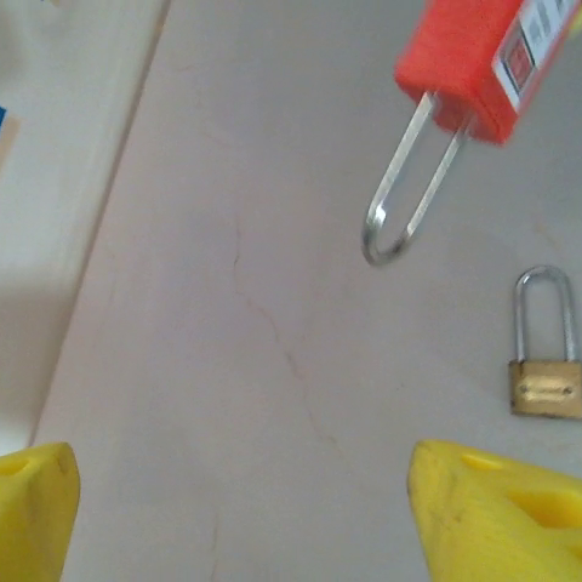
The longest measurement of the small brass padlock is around 2.9 in.
